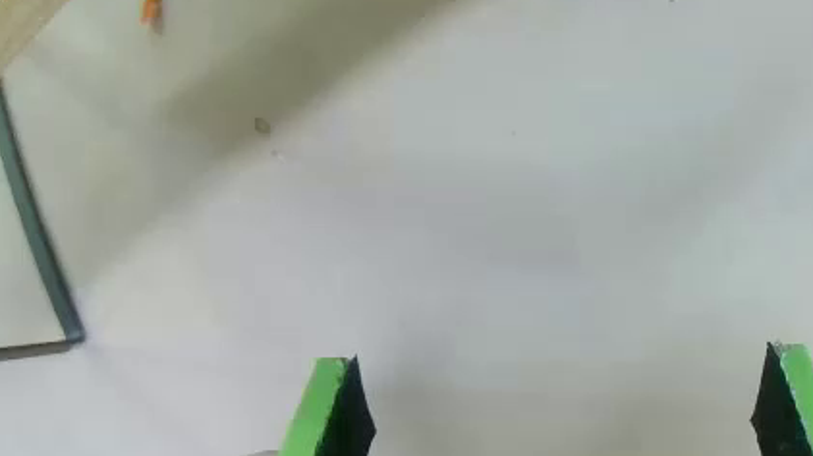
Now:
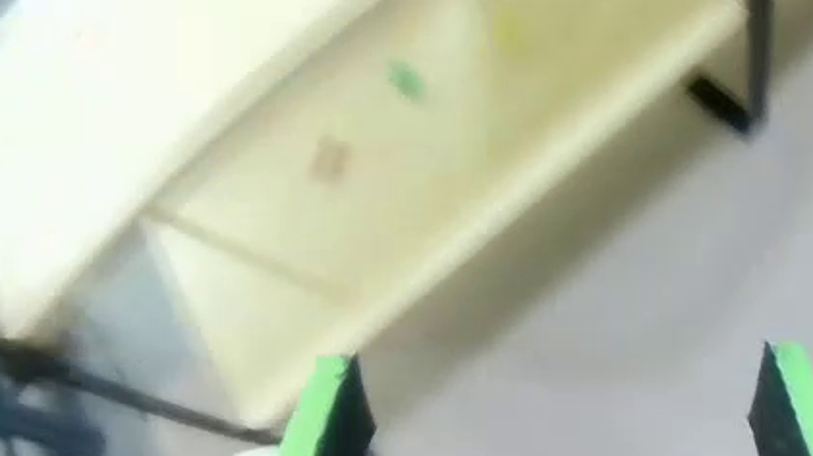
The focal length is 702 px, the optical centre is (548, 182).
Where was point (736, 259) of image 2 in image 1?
[805, 45]
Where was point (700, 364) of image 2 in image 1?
[694, 254]
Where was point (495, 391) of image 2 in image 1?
[281, 238]
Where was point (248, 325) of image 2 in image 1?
out of view
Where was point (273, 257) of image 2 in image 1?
out of view
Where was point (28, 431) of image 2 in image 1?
out of view
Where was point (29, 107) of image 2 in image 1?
out of view
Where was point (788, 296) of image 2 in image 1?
out of view
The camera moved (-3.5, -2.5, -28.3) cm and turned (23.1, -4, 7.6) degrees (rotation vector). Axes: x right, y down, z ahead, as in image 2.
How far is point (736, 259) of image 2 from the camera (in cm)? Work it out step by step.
Match in image 1: (805, 45)
Lens distortion: too large to triangulate
Depth ≈ 51.5 cm
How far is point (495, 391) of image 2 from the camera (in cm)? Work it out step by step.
Match in image 1: (281, 238)
Lens distortion: too large to triangulate
Depth ≈ 51.4 cm
